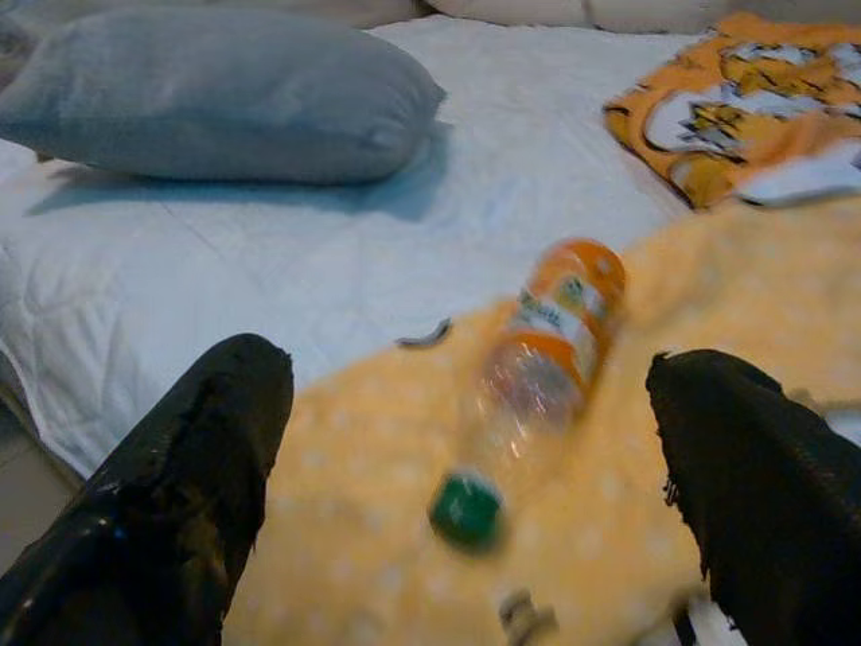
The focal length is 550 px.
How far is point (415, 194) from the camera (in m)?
0.541
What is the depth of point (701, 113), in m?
0.578
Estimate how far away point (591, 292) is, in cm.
30.5
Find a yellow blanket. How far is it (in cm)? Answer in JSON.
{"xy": [347, 565], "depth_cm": 25.3}
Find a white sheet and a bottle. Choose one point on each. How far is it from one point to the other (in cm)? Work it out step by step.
White sheet: pixel (127, 275), depth: about 47.5 cm
Bottle: pixel (525, 403), depth: about 27.8 cm
Offset in the image plane: about 32.4 cm
Depth offset = 47.5 - 27.8 = 19.7 cm
Distance = sqrt(offset in the image plane^2 + depth offset^2) = sqrt(32.4^2 + 19.7^2) = 37.9 cm
